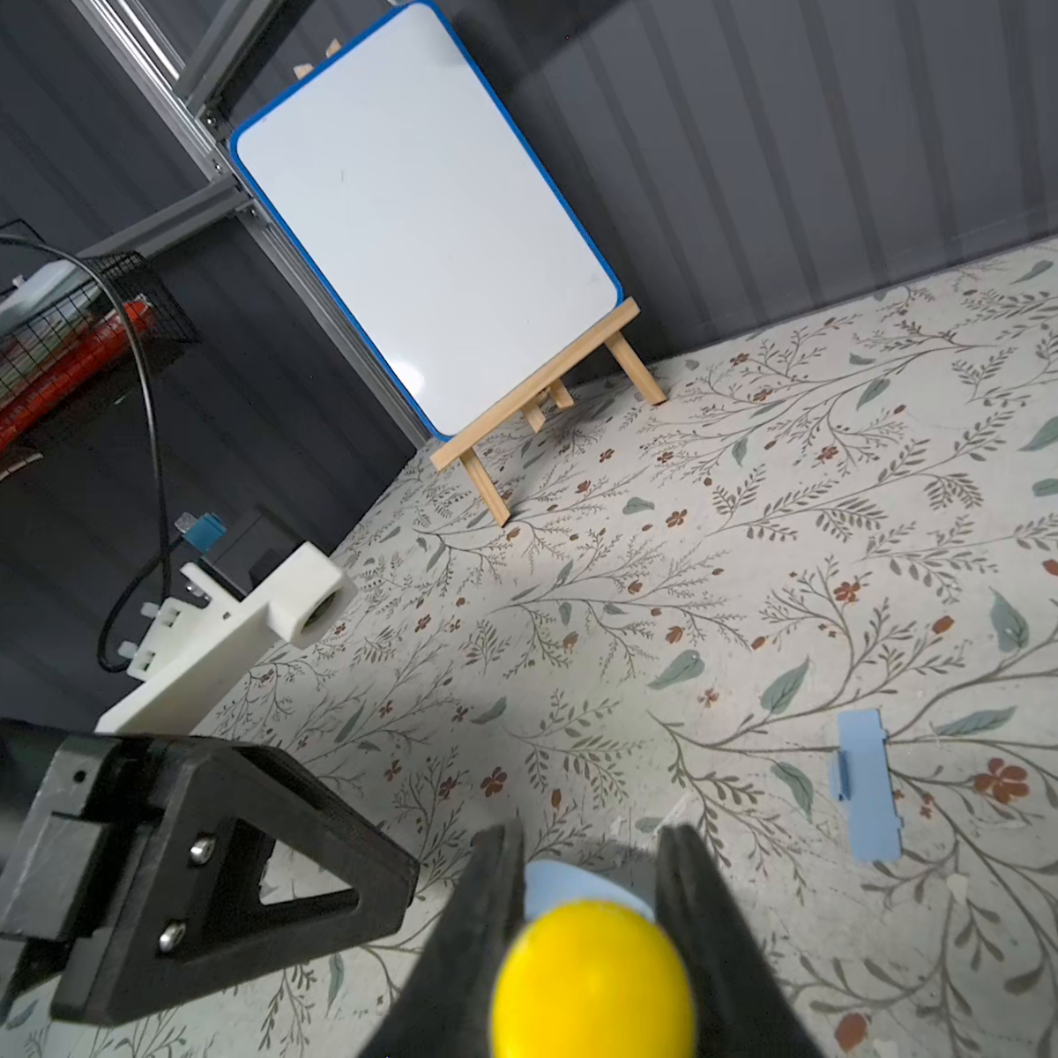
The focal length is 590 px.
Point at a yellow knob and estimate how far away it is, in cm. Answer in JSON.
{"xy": [591, 989], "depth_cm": 5.6}
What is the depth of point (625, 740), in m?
0.32
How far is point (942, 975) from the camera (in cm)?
19.1
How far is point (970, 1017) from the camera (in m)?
0.18
